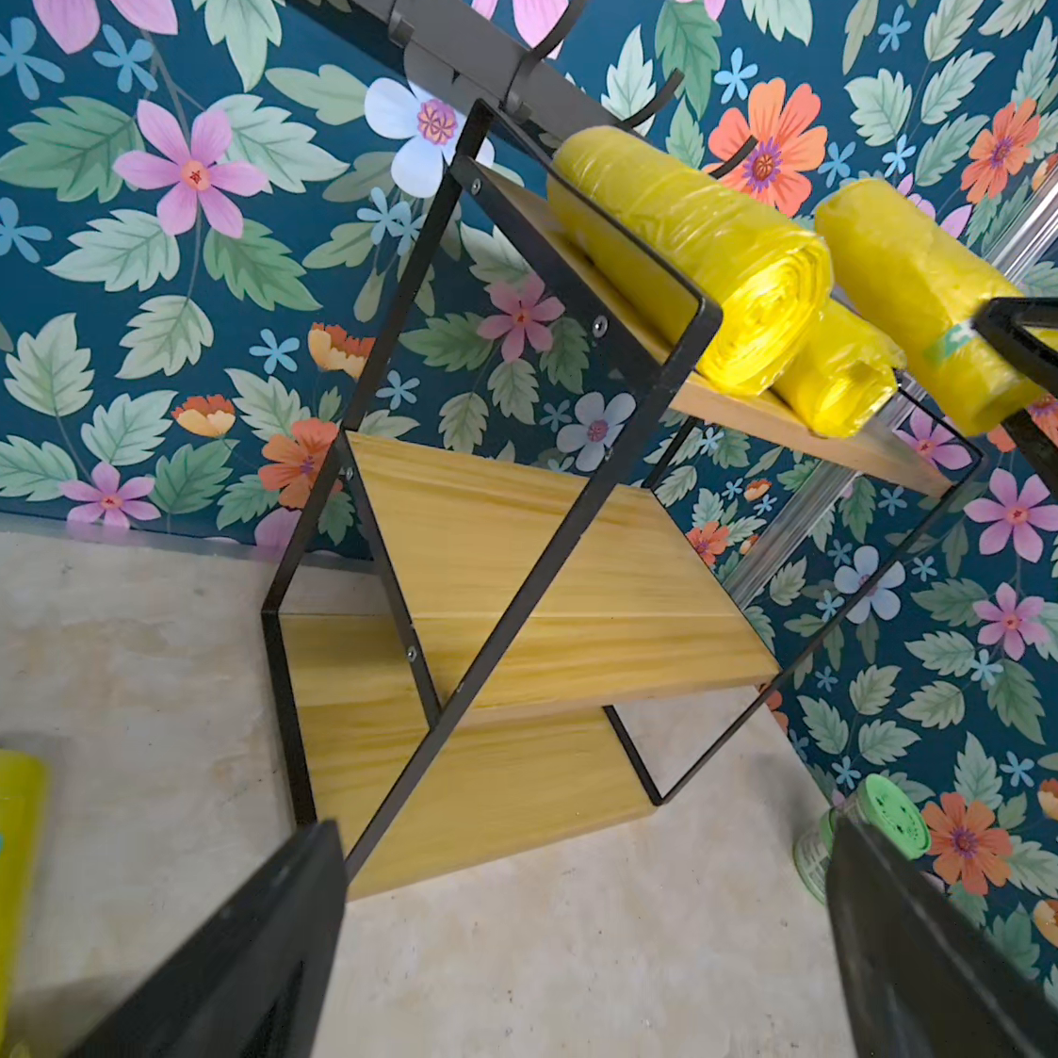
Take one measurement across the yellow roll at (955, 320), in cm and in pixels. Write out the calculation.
Actual span ~ 13.1 cm
Endpoints: (843, 186), (1026, 406)
Span in pixels = sqrt((1026 - 843)**2 + (406 - 186)**2) = 286 px
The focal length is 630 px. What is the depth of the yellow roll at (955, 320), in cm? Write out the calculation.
Depth = focal length * actual span / span in pixels = 630 * 13.1 / 286 = 28.9 cm
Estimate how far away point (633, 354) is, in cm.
21.8
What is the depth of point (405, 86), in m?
0.402
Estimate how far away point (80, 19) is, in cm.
33.0
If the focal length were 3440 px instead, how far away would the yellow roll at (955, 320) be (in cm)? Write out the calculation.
Depth = focal length * actual span / span in pixels = 3440 * 13.1 / 286 = 157.6 cm
